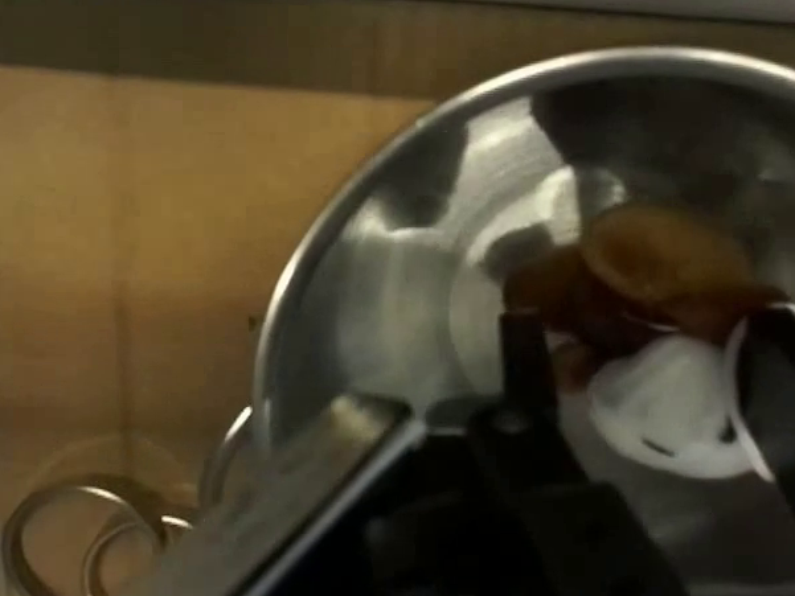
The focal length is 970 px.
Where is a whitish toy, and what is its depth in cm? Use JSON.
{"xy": [660, 409], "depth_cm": 16.9}
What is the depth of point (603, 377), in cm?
17.2
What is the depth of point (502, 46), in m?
0.193
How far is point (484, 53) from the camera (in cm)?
19.3
